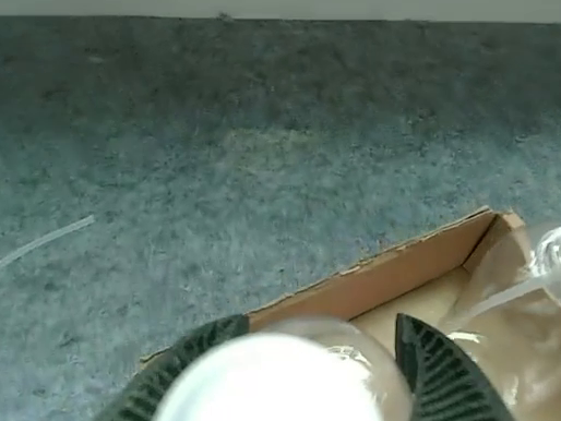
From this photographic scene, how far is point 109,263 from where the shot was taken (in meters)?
0.227

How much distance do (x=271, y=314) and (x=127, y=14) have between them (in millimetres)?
242

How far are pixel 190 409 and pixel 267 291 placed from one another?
141 millimetres

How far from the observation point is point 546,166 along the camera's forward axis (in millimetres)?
254

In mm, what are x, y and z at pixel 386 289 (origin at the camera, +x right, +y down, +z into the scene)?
(44, 33, 200)

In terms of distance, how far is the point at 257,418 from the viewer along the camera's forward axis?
0.243 ft

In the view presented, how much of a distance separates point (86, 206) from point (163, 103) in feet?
0.245

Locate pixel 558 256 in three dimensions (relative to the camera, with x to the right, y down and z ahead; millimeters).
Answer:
(65, 11, 112)

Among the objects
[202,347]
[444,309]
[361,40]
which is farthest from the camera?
[361,40]

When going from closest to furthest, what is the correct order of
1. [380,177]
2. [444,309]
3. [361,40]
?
[444,309] → [380,177] → [361,40]

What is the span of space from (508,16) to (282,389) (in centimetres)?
31.9

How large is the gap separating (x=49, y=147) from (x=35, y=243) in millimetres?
58

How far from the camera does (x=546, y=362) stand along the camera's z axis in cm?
12.9

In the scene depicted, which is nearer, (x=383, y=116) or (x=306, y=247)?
(x=306, y=247)

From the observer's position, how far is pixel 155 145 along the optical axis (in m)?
0.265

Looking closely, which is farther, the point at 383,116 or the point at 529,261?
the point at 383,116

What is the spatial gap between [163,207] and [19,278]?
0.069m

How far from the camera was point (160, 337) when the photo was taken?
0.679 feet

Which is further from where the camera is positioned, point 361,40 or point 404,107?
point 361,40

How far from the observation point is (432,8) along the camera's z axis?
313 mm

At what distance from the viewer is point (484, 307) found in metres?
0.143

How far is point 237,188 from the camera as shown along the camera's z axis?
24.9cm

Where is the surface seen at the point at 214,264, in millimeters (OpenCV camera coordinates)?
(-30, 25, 226)
